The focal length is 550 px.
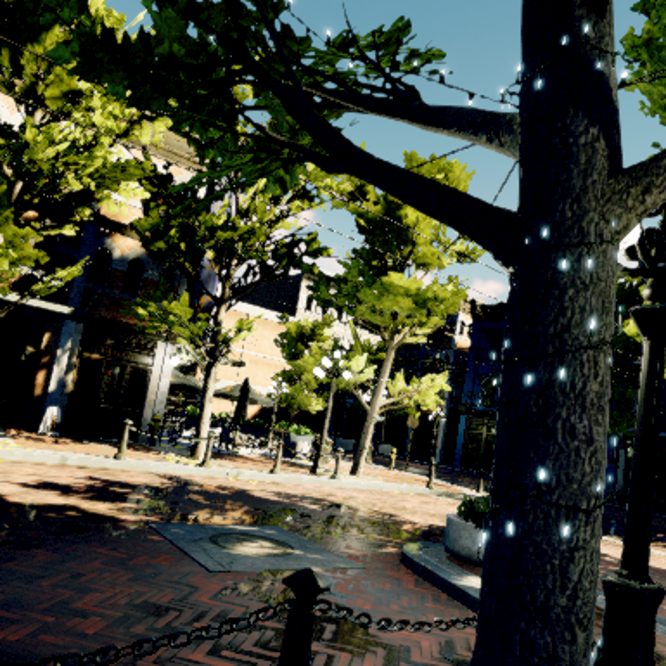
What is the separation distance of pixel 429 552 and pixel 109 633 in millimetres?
4847

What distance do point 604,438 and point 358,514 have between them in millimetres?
9757

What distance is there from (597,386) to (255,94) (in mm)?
2371

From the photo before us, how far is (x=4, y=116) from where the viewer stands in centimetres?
1495

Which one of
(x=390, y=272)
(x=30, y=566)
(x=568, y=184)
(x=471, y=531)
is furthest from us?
(x=390, y=272)

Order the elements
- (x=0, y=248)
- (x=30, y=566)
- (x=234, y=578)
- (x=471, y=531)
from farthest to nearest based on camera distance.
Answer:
(x=0, y=248)
(x=471, y=531)
(x=234, y=578)
(x=30, y=566)

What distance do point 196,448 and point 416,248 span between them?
8062 millimetres

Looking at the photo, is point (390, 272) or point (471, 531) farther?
point (390, 272)

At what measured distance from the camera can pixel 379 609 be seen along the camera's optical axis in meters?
5.17

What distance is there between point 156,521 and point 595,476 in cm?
691

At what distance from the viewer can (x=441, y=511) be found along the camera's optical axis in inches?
528

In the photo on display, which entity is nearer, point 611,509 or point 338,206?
point 338,206

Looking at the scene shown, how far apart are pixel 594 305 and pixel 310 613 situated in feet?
5.61

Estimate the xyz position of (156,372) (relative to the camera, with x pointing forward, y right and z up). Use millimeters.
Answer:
(17077, -5461, -1262)

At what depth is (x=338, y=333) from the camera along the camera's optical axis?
152 ft

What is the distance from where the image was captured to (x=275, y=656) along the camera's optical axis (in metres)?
3.79

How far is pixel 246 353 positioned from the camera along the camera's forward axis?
40.0 m

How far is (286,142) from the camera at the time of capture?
7.63ft

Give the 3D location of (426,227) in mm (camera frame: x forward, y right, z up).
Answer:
(15671, 2621, 2926)

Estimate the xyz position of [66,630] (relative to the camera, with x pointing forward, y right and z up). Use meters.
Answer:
(3.66, -1.81, -2.02)

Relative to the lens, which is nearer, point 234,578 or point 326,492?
point 234,578

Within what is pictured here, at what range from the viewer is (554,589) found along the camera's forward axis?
57.4 inches

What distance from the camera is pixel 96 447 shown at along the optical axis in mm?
13851
